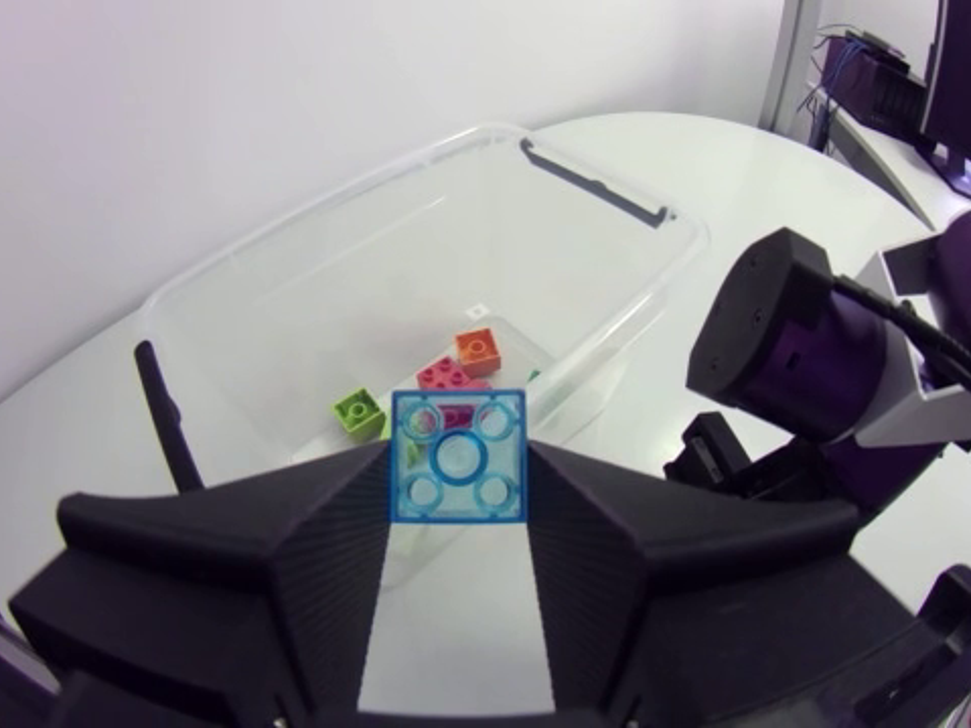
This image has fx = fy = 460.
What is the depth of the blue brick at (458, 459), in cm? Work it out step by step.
Actual size ≈ 3.1 cm
Edges: (458, 392), (458, 522)
Apparent size = 522 − 392 = 130 px
Distance = focal length × actual size / apparent size = 460 × 3.1 / 130 = 11.0 cm
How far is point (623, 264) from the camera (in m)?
0.295
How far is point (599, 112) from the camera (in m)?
0.747
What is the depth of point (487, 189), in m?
0.341
